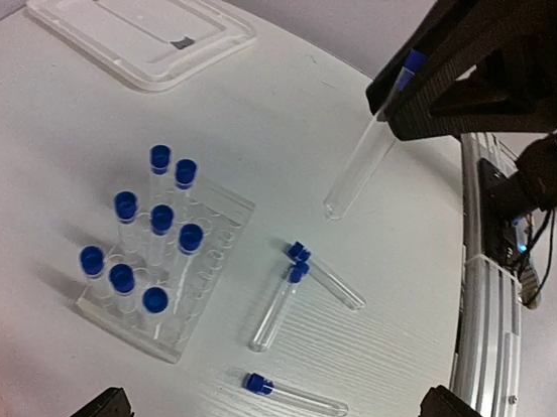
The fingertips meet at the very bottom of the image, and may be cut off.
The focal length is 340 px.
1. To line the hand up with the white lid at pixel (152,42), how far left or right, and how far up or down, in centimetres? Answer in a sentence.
Move 15.6 centimetres left and 15.1 centimetres up to align with the white lid at pixel (152,42).
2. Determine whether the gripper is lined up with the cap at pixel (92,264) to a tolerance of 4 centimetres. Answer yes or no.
no
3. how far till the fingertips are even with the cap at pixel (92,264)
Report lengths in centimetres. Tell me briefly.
The cap at pixel (92,264): 7.2 centimetres.
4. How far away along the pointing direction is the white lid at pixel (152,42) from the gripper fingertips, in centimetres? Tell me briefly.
36.9 centimetres in the pointing direction.
